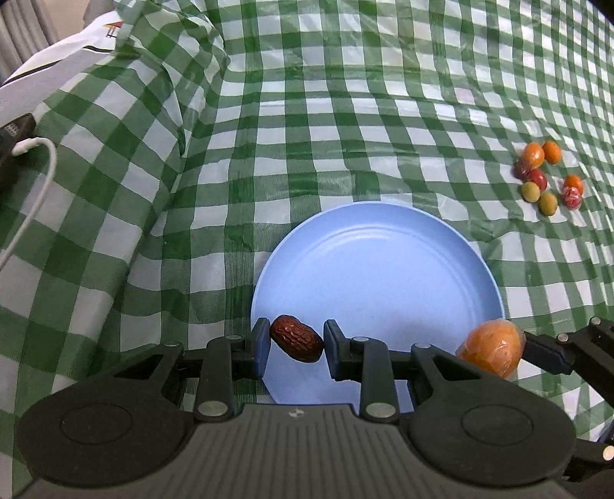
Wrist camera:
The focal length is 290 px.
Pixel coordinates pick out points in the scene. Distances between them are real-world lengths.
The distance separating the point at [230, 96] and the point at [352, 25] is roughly 21.5 centimetres.
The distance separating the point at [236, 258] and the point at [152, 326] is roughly 8.8 centimetres.
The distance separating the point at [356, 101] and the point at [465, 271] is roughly 26.0 centimetres.
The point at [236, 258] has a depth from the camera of 23.2 centimetres.
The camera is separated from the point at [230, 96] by 34.9 centimetres.
